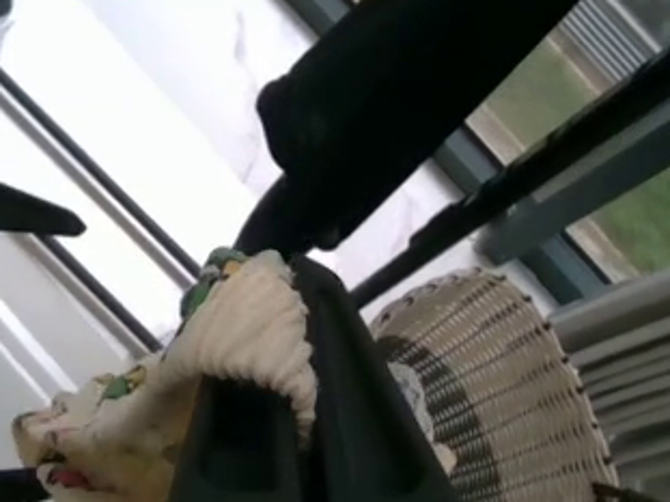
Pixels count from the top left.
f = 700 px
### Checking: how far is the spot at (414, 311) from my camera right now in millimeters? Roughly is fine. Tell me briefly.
795 mm, roughly.

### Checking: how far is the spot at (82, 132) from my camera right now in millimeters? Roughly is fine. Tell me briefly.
1057 mm, roughly.

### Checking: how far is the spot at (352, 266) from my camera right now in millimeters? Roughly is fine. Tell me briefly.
1229 mm, roughly.

